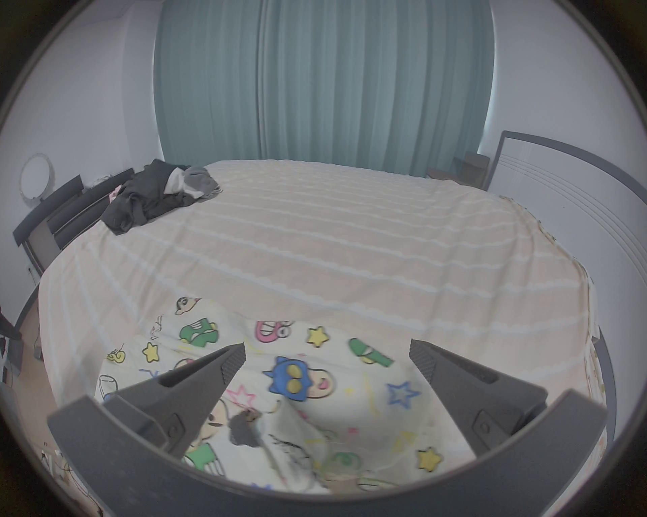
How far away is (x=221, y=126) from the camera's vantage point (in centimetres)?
125.4

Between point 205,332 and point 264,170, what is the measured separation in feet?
2.957

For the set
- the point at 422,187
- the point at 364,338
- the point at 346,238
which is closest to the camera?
the point at 364,338

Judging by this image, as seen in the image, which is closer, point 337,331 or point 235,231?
point 337,331

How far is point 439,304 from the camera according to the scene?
0.233 m

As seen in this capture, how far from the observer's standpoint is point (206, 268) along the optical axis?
27.8cm

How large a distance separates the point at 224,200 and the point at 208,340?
1.698 ft

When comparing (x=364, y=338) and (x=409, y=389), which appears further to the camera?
(x=364, y=338)

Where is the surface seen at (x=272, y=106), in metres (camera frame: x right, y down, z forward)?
(-0.409, -1.222, 1.086)

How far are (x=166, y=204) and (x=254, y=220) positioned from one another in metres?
0.386

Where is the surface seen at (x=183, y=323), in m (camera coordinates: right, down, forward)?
(-0.167, 0.078, 0.166)

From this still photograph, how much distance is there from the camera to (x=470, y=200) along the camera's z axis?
469 millimetres

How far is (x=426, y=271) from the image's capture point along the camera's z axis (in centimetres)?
29.2

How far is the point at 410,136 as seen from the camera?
3.362 feet

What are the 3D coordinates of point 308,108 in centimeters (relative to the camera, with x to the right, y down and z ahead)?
(-10.8, -112.7, 105.8)

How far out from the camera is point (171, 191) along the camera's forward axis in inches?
17.73

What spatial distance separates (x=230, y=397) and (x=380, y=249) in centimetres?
33.0

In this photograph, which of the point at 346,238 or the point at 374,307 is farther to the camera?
the point at 346,238

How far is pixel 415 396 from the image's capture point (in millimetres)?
110

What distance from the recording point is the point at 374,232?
39.1 cm

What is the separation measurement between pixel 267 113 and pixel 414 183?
126.8cm

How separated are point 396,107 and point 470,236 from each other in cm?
114.5

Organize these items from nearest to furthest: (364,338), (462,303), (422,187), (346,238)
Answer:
(364,338), (462,303), (346,238), (422,187)
